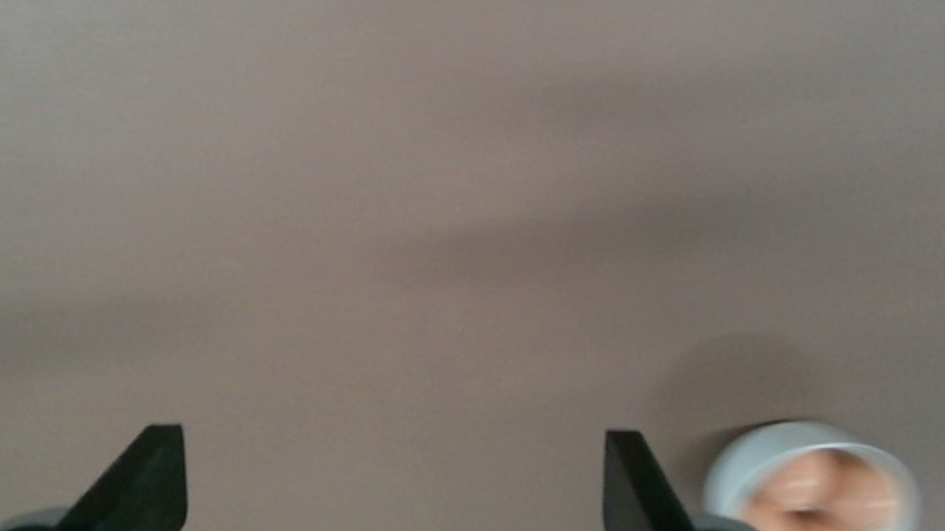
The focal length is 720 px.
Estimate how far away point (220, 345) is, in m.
0.43
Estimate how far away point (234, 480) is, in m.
0.45
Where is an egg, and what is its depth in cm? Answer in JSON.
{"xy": [802, 485], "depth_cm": 43.2}
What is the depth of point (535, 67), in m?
0.40
